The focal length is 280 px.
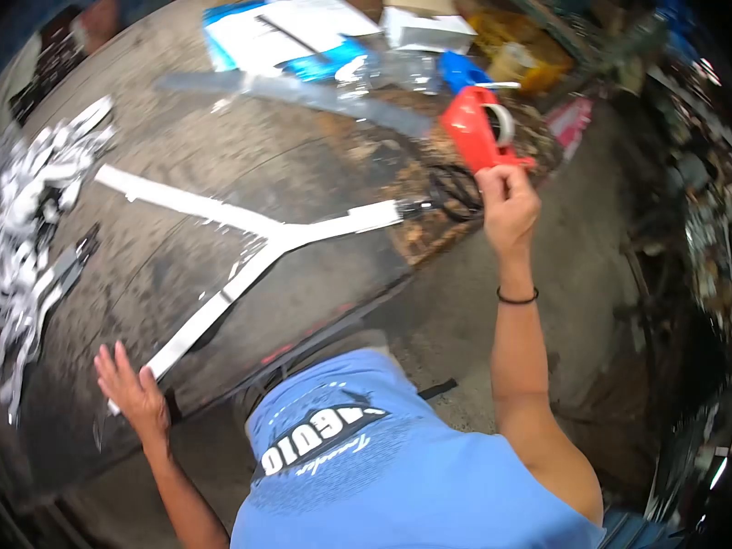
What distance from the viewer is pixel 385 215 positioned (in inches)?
16.98

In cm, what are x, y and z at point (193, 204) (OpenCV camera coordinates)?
(-28.1, -11.7, 38.9)

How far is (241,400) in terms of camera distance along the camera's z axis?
0.46 meters

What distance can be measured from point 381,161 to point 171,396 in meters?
0.52

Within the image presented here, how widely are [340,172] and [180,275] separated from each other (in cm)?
30.9

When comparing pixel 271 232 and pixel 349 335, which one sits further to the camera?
pixel 349 335

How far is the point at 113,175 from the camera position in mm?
360

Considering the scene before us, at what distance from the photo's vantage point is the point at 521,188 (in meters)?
0.27

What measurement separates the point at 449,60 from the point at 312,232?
1.707ft

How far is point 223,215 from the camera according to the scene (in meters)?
0.40

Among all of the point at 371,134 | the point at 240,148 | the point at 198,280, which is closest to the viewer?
the point at 198,280

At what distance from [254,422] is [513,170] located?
521 millimetres

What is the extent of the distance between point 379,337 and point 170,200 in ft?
1.51

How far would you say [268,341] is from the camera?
0.38 metres

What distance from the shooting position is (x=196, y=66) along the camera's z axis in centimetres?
41.4

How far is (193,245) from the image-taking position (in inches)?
14.98

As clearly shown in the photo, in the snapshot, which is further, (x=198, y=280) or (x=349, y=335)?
(x=349, y=335)

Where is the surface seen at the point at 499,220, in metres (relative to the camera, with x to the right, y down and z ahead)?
(0.156, -0.063, 0.296)

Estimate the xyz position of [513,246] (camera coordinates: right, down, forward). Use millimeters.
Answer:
(174, -34, 298)

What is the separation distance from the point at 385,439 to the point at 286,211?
348mm

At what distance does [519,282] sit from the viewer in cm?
31.1

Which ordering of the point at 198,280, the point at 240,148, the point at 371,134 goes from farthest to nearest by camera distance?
the point at 371,134 → the point at 240,148 → the point at 198,280
